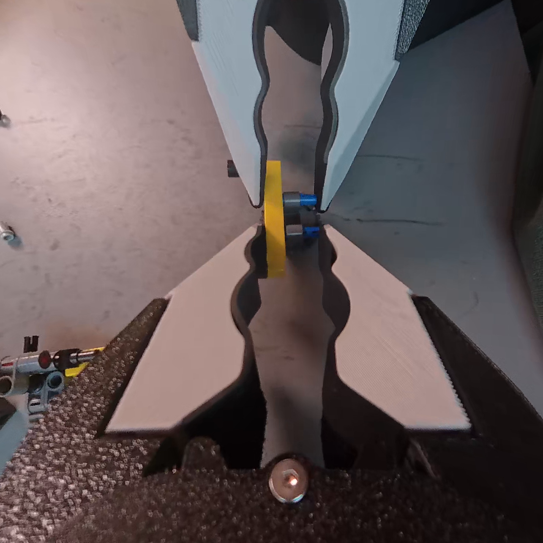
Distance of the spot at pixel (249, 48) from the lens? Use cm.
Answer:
It's roughly 11.6 centimetres from the lens.
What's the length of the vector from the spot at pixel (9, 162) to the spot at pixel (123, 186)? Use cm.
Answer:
That's roughly 6.5 centimetres.
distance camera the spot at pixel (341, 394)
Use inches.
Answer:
Estimated at 2.8 inches.
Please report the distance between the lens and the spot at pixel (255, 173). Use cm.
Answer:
13.9 centimetres, roughly.
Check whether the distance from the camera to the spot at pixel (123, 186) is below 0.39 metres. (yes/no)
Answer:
yes
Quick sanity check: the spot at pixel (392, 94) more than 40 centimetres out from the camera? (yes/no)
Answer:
no
